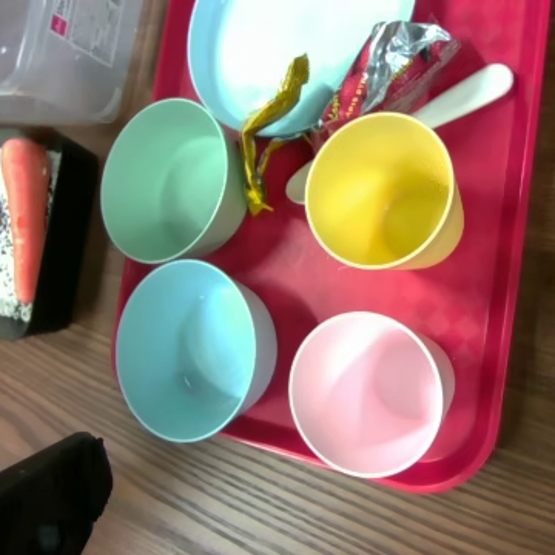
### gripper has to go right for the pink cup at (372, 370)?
Yep.

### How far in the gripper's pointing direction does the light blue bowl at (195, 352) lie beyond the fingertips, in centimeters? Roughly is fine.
25

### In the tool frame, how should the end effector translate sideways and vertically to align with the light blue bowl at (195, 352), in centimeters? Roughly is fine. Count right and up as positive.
[-11, -14]

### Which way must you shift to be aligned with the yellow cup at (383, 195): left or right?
right

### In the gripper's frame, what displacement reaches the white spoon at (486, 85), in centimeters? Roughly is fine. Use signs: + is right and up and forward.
[9, 5, 25]

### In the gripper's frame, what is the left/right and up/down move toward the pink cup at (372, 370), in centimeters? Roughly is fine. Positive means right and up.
[2, -11]

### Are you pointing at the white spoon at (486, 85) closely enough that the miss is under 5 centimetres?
Nope.

